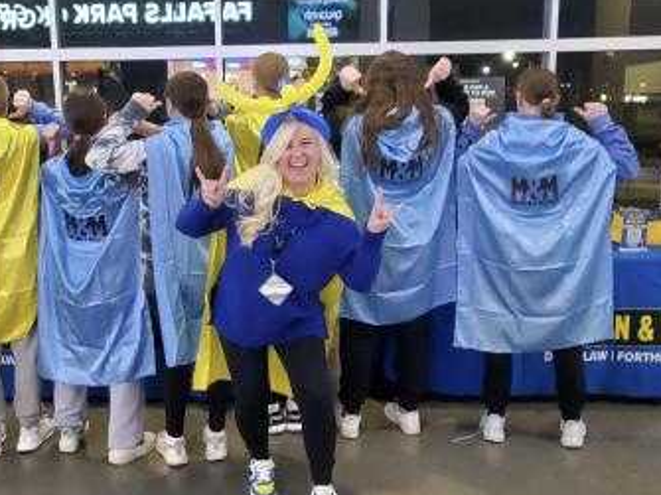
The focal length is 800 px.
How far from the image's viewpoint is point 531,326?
3020 millimetres

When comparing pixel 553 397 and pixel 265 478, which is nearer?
pixel 265 478

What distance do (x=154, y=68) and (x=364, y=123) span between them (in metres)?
3.00

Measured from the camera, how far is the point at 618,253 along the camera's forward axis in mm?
3419

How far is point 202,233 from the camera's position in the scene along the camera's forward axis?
233cm

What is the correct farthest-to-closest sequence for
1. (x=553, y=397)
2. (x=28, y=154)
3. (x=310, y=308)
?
(x=553, y=397) > (x=28, y=154) > (x=310, y=308)

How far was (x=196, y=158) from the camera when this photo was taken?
2338mm

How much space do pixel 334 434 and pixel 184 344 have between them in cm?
64

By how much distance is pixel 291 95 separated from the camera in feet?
7.97

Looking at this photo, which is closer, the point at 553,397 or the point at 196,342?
the point at 196,342

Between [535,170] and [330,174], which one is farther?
[535,170]

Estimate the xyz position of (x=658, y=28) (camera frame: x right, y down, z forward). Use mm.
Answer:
(2139, -1439, 5434)

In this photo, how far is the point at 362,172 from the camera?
2977 mm

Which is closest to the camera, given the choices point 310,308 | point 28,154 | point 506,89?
point 310,308

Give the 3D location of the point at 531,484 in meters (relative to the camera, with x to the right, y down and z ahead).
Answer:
(0.69, 0.82, 2.81)

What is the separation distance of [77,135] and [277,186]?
86 cm

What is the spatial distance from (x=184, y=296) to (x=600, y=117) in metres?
1.65

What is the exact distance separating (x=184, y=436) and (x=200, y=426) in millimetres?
199

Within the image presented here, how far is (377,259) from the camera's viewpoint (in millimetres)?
2357

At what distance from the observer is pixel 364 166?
2.96 m

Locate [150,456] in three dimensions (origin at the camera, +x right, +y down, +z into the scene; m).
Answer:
(-0.69, 0.80, 2.98)

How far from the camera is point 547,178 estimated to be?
2.96m

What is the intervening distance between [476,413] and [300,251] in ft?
5.03
